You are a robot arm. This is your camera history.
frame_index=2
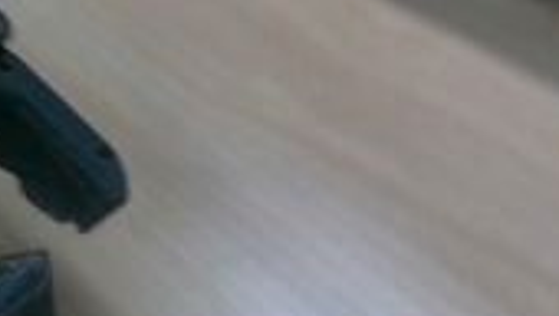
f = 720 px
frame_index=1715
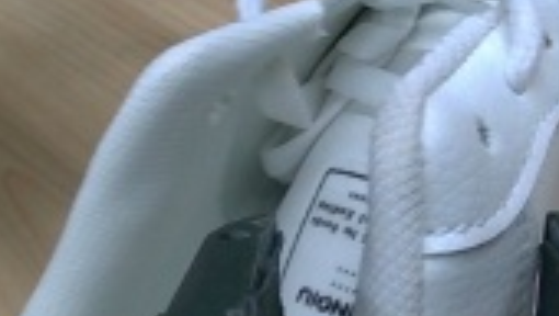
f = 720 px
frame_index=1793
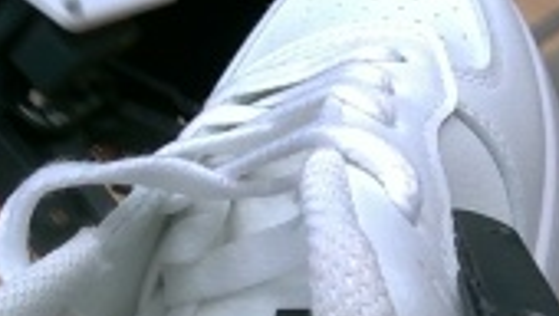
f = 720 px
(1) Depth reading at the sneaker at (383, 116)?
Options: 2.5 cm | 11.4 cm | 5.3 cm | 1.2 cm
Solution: 11.4 cm
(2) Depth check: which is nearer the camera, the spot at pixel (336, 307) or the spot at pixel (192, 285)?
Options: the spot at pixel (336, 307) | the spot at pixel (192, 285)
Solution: the spot at pixel (336, 307)
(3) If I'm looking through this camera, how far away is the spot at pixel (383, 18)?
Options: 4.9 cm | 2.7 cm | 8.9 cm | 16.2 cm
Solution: 16.2 cm
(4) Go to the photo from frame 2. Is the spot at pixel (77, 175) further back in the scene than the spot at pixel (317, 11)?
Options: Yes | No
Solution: No
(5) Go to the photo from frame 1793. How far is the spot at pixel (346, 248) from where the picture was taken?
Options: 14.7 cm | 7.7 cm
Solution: 7.7 cm
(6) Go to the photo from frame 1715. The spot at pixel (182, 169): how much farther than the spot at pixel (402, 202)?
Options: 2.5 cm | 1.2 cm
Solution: 2.5 cm
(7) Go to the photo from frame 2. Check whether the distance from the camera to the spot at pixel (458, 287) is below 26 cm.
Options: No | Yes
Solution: Yes
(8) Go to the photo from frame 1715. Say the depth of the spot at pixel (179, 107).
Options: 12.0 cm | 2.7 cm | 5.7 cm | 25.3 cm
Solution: 12.0 cm
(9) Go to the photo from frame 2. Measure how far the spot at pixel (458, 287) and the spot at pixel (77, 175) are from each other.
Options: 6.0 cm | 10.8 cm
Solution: 10.8 cm
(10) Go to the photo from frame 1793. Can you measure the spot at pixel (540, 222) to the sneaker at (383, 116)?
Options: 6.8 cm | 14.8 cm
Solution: 6.8 cm
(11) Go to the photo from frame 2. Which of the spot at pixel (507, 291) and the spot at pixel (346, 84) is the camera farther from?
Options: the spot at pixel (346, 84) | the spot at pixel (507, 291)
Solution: the spot at pixel (346, 84)
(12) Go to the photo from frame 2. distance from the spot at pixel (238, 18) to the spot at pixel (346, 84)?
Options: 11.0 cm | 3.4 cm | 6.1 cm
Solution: 6.1 cm
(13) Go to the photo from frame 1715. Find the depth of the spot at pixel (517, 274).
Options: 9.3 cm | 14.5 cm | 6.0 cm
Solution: 9.3 cm
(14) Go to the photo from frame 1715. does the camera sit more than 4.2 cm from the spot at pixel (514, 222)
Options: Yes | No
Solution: Yes
